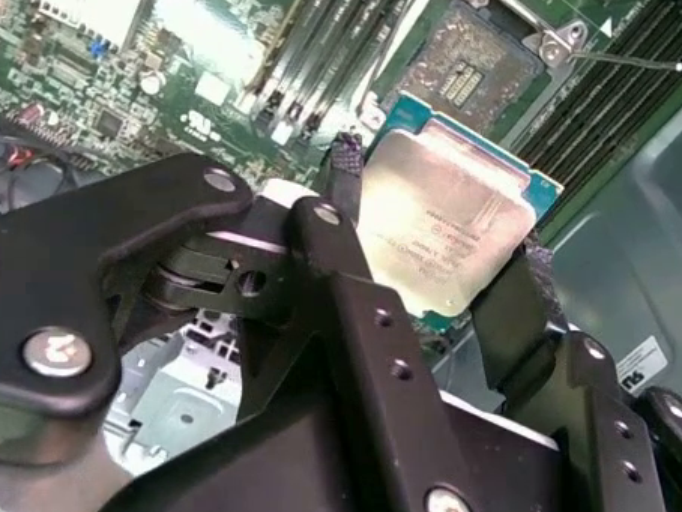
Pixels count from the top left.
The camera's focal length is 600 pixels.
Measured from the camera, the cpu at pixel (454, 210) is 13.9cm away.
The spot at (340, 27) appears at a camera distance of 26.3cm.
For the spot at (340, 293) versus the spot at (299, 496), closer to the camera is the spot at (299, 496).
